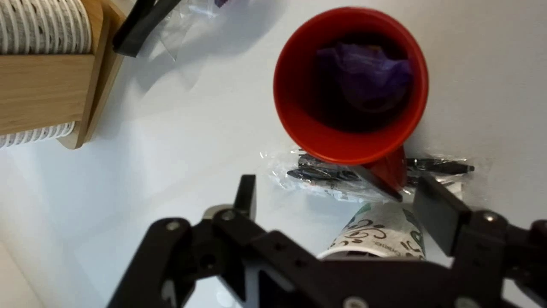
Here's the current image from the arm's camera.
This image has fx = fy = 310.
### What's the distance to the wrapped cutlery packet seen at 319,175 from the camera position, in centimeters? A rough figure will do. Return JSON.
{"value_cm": 30}

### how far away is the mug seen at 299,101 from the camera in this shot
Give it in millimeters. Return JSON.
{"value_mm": 215}

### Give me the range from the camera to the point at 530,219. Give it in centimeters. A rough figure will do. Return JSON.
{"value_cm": 25}

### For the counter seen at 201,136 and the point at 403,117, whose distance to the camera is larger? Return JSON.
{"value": "counter seen at 201,136"}

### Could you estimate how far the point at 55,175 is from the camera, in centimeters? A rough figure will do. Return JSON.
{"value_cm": 55}

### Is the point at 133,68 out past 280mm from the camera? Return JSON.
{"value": true}

